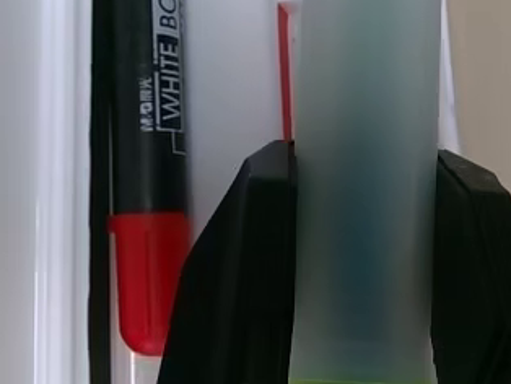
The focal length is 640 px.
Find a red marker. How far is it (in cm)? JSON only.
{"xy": [148, 158], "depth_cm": 14.9}
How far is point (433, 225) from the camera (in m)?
0.108
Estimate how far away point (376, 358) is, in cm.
10.6
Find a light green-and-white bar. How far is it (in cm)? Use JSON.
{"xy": [363, 44], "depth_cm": 10.9}
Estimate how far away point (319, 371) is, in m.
0.107
